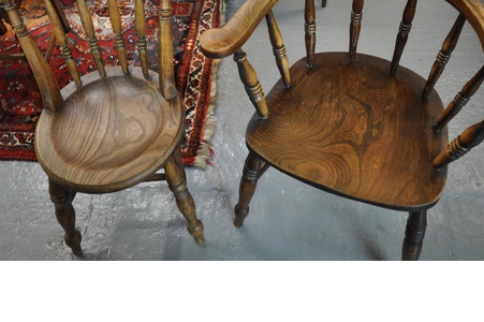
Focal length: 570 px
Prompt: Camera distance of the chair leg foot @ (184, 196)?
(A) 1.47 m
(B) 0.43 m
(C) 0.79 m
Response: (A)

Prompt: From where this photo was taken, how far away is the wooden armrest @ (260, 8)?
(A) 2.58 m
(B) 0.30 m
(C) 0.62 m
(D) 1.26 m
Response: (D)

